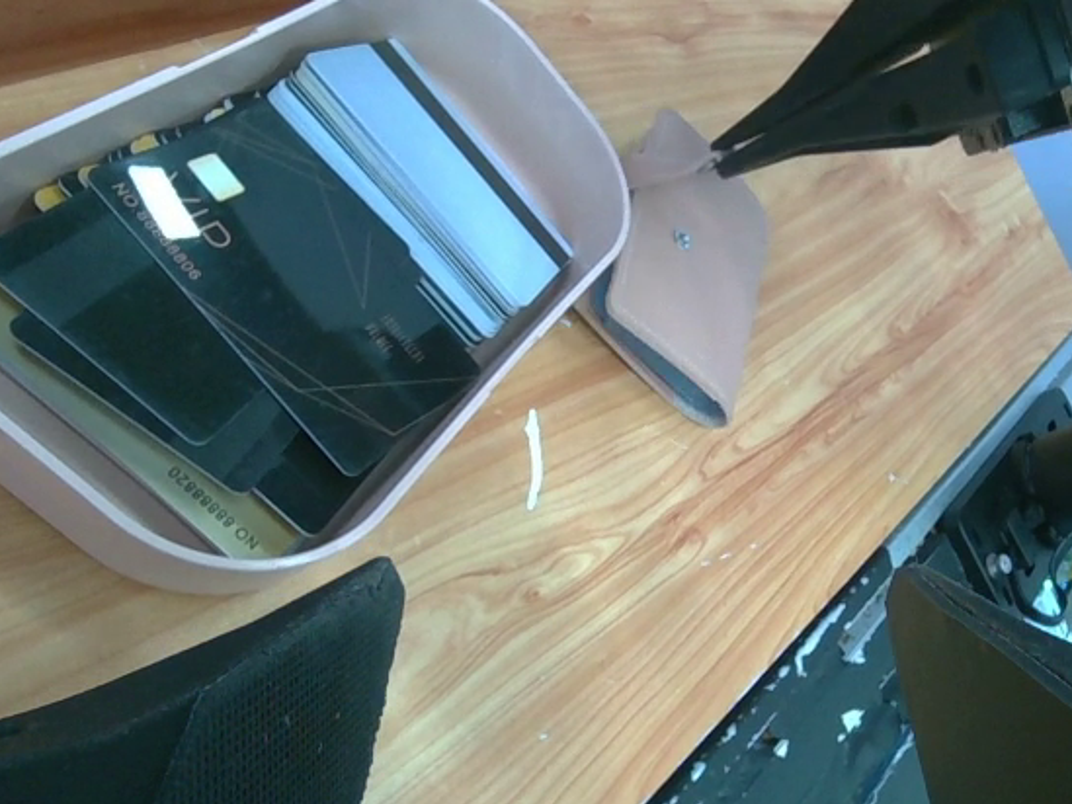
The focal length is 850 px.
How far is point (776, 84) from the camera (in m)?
0.44
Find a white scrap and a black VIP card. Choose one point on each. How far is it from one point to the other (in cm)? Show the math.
White scrap: at (534, 430), depth ≈ 27.5 cm
Black VIP card: at (247, 215), depth ≈ 20.0 cm
Gap across the image ≈ 7.5 cm
Depth gap = 27.5 - 20.0 = 7.5 cm
Straight-line distance = √(gap across the image² + depth gap²) = √(7.5² + 7.5²) = 10.6 cm
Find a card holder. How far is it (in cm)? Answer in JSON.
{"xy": [672, 303], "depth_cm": 30.2}
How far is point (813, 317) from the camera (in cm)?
39.9
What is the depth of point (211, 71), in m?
0.20
